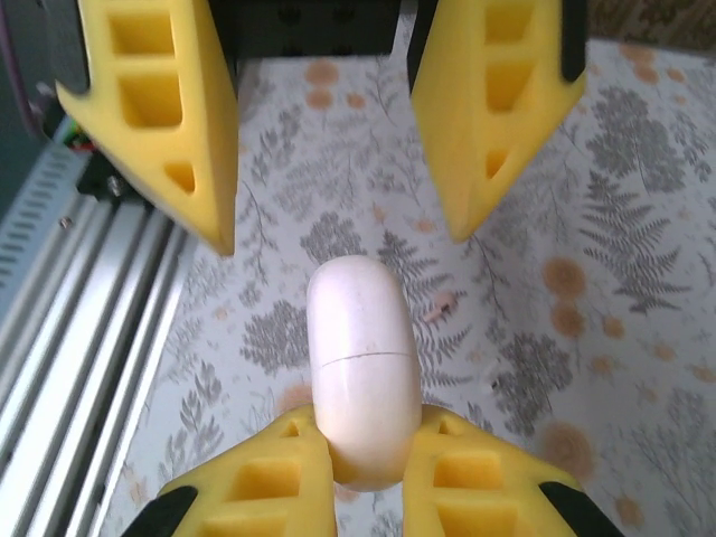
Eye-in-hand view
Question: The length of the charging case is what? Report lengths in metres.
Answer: approx. 0.043 meters

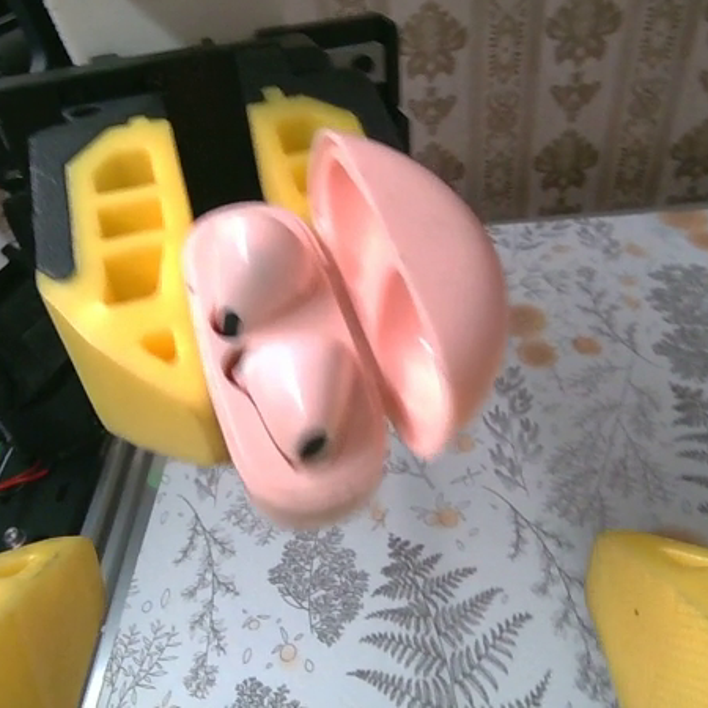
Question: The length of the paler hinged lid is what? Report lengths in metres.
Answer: approx. 0.037 meters

